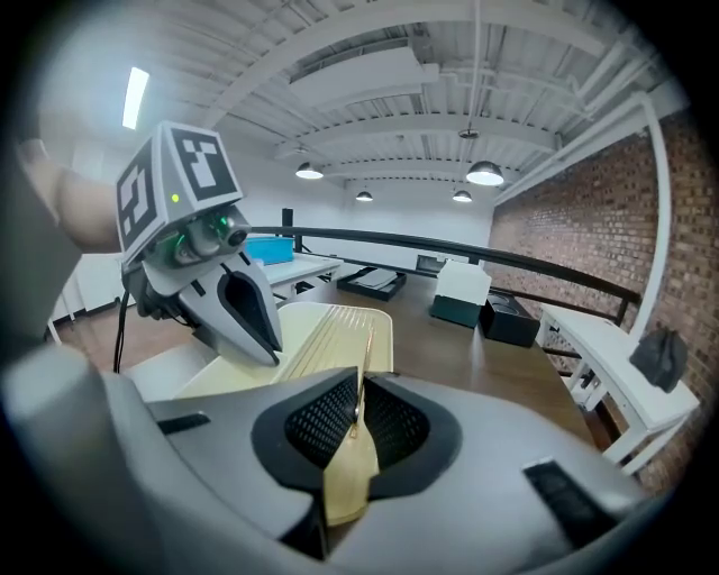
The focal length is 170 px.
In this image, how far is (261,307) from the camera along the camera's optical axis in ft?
0.50

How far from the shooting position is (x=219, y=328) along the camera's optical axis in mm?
100

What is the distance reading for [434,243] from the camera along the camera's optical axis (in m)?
1.01

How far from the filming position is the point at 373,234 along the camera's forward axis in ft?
3.87

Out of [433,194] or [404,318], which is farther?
[433,194]

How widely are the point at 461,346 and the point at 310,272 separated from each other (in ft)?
2.76

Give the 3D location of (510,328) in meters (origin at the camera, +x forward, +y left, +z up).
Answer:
(0.369, -0.409, -0.117)

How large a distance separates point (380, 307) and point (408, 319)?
11.2 centimetres

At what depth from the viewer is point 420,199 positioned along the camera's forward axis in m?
4.75

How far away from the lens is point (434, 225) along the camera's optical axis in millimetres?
4811

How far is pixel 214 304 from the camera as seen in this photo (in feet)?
0.34

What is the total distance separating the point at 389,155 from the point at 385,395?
487.2cm

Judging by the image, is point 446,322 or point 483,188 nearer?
point 446,322

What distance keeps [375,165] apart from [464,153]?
2.24 metres

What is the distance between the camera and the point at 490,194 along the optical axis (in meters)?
3.94

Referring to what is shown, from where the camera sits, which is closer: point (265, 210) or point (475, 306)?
point (475, 306)

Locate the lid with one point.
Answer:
[336, 336]

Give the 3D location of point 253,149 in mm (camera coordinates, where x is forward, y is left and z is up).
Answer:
(2782, 2395, 3021)
